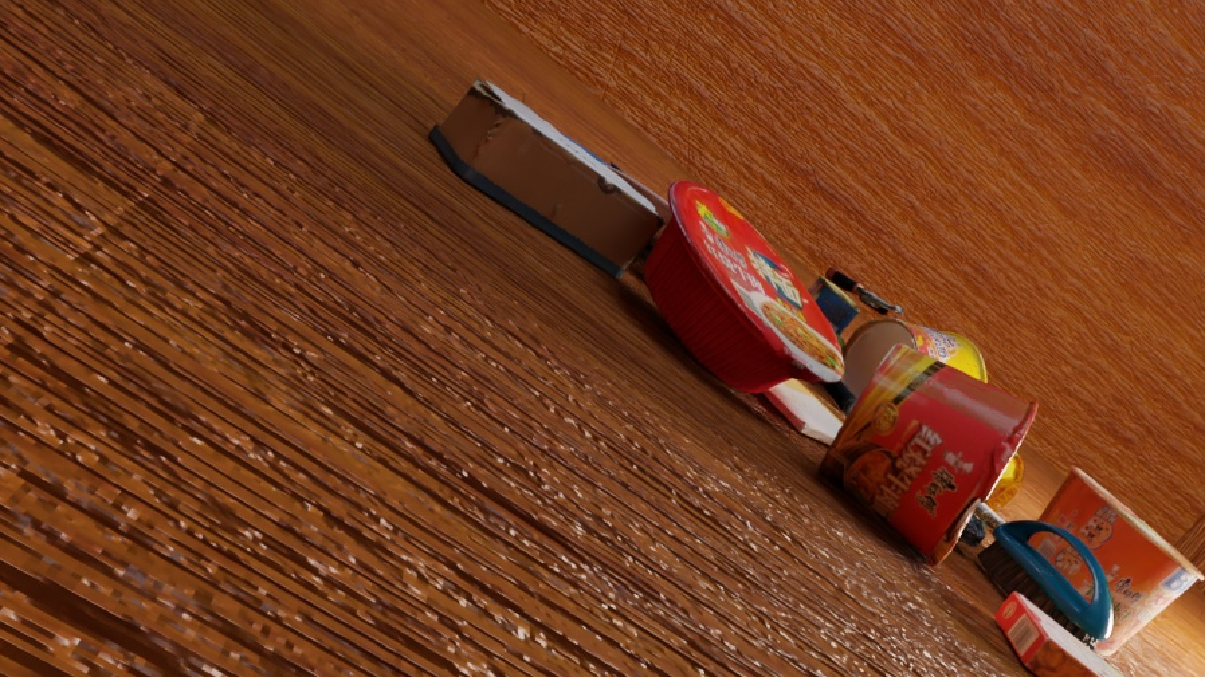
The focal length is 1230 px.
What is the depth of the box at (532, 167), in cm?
91.9
